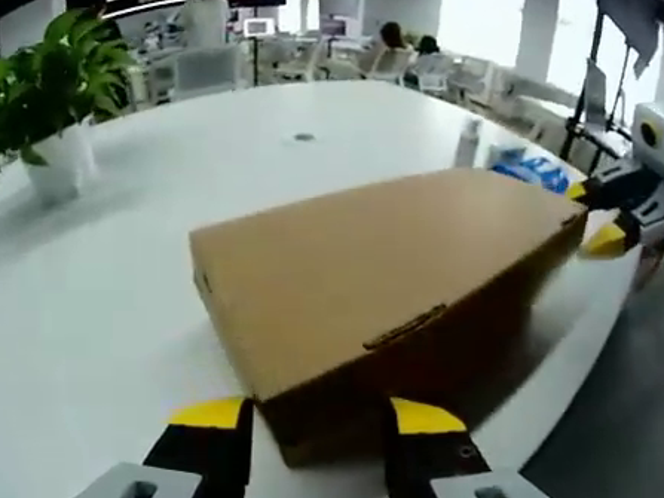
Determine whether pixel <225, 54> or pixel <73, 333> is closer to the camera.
pixel <73, 333>

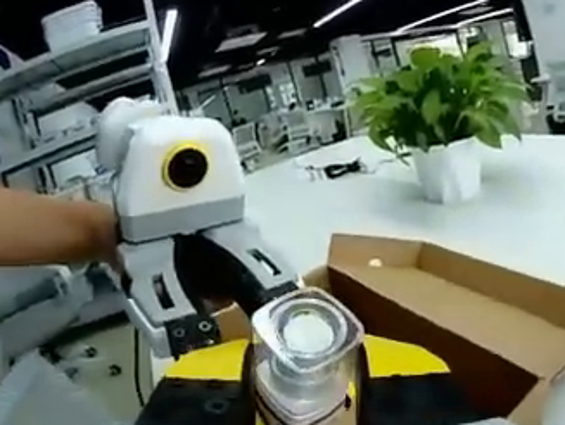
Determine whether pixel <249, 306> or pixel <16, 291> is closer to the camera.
pixel <249, 306>

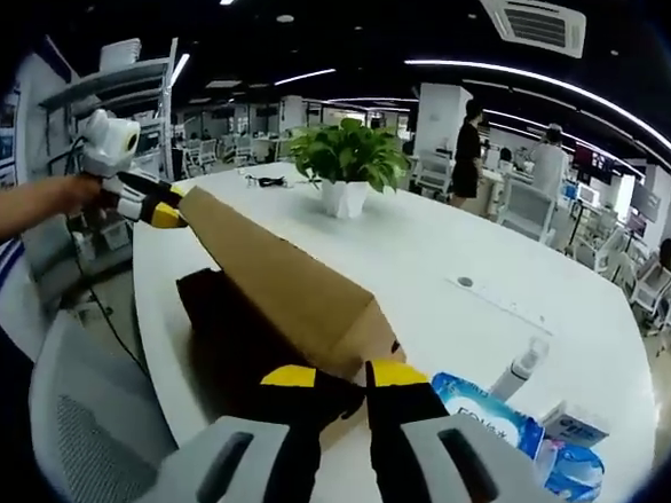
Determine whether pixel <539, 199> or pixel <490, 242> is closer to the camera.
pixel <490, 242>

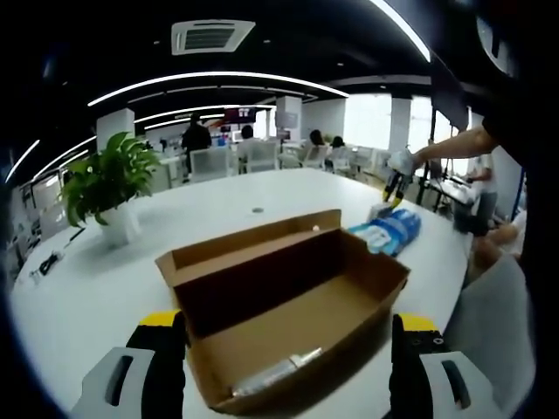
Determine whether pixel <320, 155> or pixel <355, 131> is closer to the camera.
pixel <320, 155>

